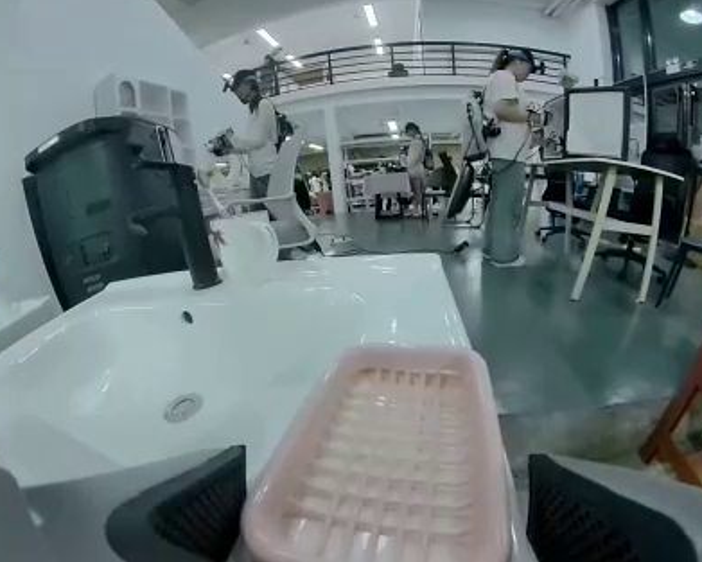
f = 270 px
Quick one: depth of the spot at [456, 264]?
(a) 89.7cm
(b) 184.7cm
b
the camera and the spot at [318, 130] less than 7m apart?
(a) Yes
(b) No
a
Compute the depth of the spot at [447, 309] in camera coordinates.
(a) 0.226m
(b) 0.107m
a
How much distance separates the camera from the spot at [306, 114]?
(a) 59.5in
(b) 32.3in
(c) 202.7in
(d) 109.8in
c
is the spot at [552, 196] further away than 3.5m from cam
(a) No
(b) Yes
a
